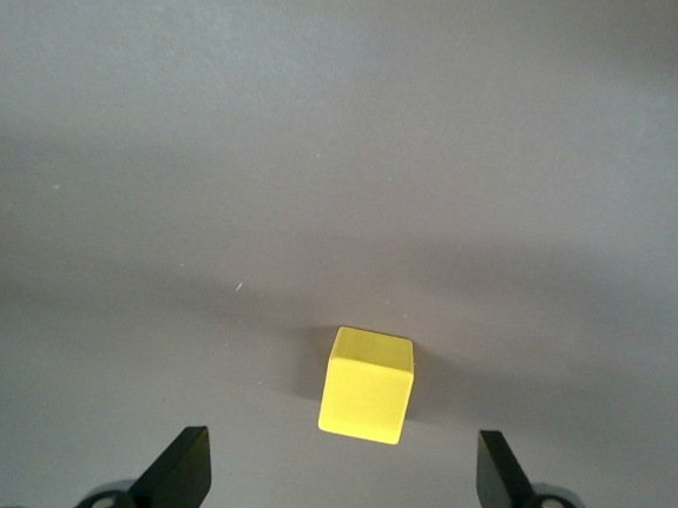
Input: Give me the fingertip distance to the block. (Unit: metres)
Output: ~0.10 m
